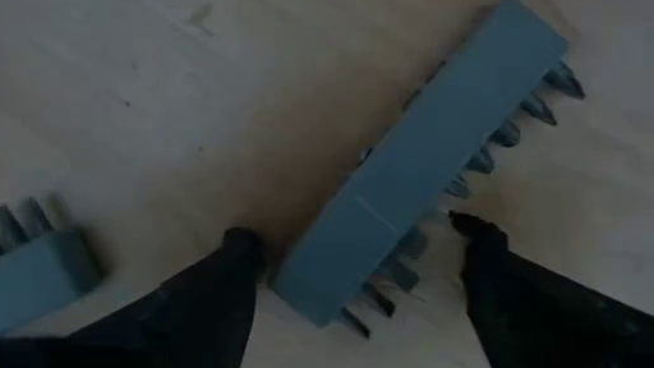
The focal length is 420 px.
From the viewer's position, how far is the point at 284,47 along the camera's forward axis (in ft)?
0.295

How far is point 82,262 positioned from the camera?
0.320 ft

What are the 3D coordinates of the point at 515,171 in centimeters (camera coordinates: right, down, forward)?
(4.2, -0.3, 9.4)

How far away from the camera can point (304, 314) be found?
9.7 cm

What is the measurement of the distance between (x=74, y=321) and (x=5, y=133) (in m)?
0.049

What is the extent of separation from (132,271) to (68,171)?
1.11 inches

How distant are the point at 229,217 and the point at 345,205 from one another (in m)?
0.028

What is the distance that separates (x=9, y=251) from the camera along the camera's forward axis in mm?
96

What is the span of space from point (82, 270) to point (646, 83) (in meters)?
0.134

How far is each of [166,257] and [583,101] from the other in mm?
101

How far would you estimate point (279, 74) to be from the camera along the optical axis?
0.298 ft

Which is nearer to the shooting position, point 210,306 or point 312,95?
point 210,306

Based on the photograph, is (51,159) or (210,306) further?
(51,159)

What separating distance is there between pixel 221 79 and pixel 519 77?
0.208 ft

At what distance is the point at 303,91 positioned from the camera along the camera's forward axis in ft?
0.300

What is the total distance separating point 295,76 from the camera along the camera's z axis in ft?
0.298

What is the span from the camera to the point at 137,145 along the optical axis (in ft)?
0.311

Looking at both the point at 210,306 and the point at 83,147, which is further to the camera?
the point at 83,147

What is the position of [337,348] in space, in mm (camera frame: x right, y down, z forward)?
(3, 40, 103)

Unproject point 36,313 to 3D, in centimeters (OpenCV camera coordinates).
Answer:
(-6.9, 3.1, 9.7)

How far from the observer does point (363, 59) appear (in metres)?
0.090
